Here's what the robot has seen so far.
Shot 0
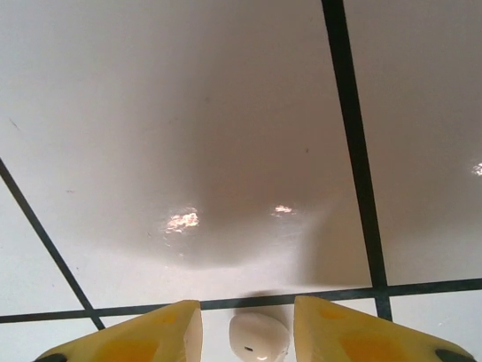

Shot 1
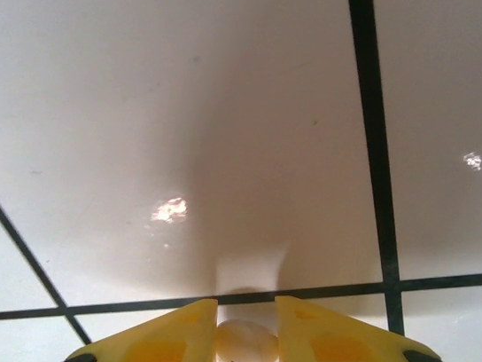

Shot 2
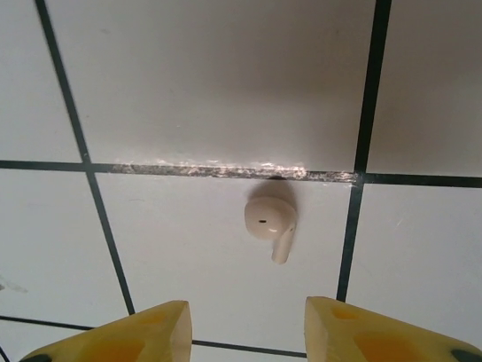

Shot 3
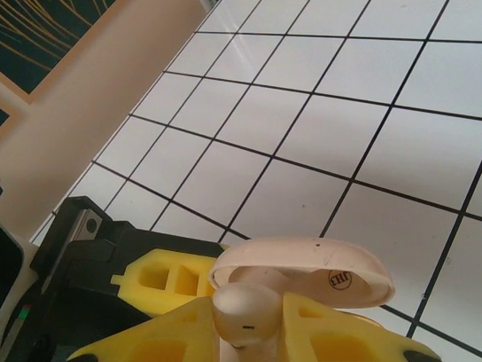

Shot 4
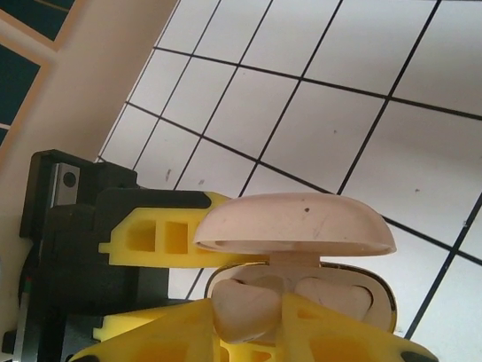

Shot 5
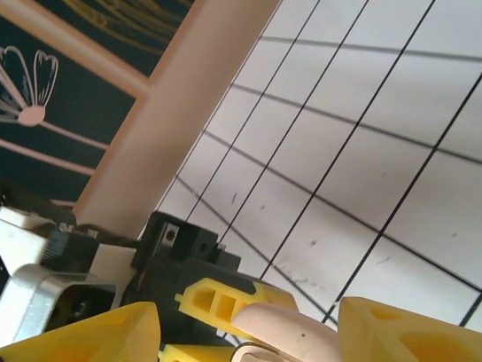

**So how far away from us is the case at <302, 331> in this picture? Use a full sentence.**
In this image, the depth of the case at <302, 331> is roughly 0.123 m.

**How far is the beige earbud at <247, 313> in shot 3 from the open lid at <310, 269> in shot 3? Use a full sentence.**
The beige earbud at <247, 313> in shot 3 and the open lid at <310, 269> in shot 3 sit about 0.026 m from each other.

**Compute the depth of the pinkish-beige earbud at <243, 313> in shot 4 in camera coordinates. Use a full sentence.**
The image puts the pinkish-beige earbud at <243, 313> in shot 4 at a depth of 0.081 m.

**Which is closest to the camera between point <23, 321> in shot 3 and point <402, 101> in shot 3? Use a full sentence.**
For point <23, 321> in shot 3 versus point <402, 101> in shot 3, closer to the camera is point <23, 321> in shot 3.

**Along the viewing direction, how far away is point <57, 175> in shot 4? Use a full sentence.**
Point <57, 175> in shot 4 is at a depth of 0.134 m.

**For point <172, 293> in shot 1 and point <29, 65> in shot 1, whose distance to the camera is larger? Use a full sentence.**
Between point <172, 293> in shot 1 and point <29, 65> in shot 1, the object deeper in the scene is point <172, 293> in shot 1.

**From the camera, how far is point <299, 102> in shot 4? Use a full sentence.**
The z-distance from the camera to point <299, 102> in shot 4 is 0.370 m.

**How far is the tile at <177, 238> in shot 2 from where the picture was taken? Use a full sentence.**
The tile at <177, 238> in shot 2 appears at a camera distance of 0.145 m.

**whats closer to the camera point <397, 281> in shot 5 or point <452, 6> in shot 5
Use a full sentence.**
Of point <397, 281> in shot 5 and point <452, 6> in shot 5, nearest the camera position is point <397, 281> in shot 5.

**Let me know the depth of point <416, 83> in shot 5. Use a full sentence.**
Looking through the camera, point <416, 83> in shot 5 is about 0.391 m away.

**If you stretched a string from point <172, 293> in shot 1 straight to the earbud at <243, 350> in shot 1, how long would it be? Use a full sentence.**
Point <172, 293> in shot 1 and the earbud at <243, 350> in shot 1 sit about 0.026 m from each other.

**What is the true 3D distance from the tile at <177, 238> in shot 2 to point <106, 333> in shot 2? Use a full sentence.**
The distance separating the tile at <177, 238> in shot 2 and point <106, 333> in shot 2 is roughly 0.074 m.

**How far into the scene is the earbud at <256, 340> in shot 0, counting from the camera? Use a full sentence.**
The earbud at <256, 340> in shot 0 sits 0.100 m from the camera.

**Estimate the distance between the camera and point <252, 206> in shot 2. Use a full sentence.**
Point <252, 206> in shot 2 lies at roughly 0.125 m from the camera.

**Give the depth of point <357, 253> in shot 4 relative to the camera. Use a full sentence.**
Point <357, 253> in shot 4 lies at roughly 0.096 m from the camera.

